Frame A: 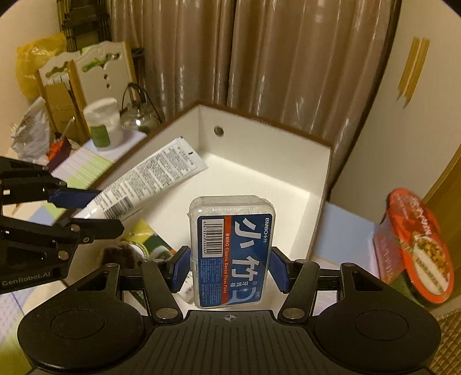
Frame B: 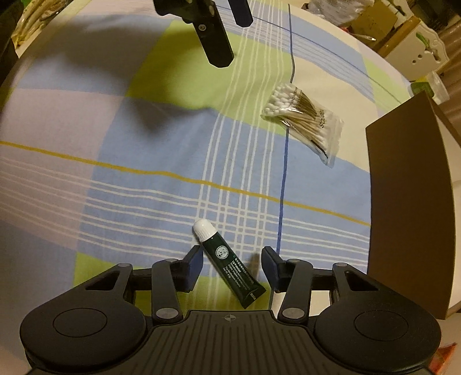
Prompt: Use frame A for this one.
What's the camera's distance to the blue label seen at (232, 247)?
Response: 12.1 centimetres

